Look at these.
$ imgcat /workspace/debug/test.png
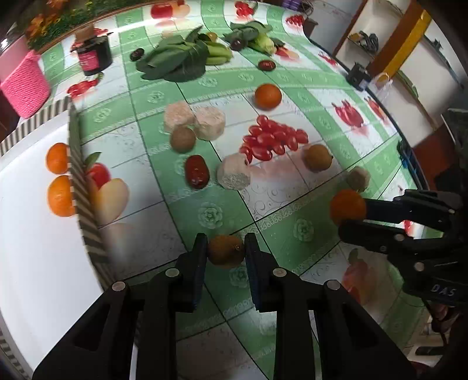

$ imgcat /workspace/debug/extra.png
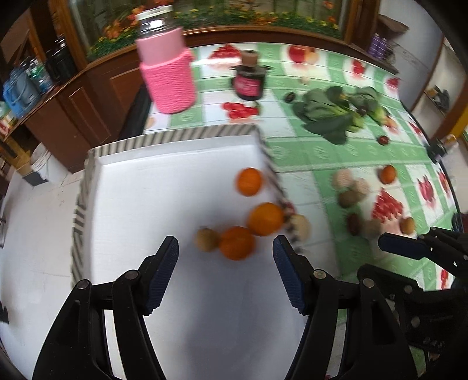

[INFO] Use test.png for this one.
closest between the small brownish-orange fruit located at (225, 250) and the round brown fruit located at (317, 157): the small brownish-orange fruit
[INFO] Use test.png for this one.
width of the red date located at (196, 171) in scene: 1.9 centimeters
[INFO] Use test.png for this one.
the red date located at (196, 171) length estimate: 2.8 centimeters
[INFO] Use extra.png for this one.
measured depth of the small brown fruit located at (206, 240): 16.0 centimeters
